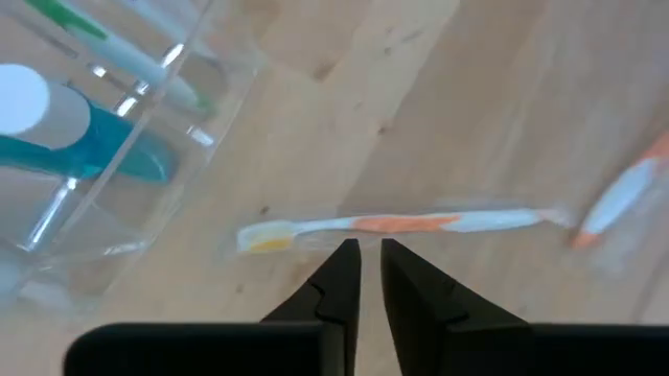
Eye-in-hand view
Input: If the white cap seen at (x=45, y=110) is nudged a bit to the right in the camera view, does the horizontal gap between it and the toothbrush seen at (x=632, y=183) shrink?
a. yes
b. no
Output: a
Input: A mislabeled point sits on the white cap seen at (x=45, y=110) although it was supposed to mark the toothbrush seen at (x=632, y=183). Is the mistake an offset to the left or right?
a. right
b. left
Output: b
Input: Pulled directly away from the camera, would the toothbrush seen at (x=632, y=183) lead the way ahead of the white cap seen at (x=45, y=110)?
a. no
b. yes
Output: b
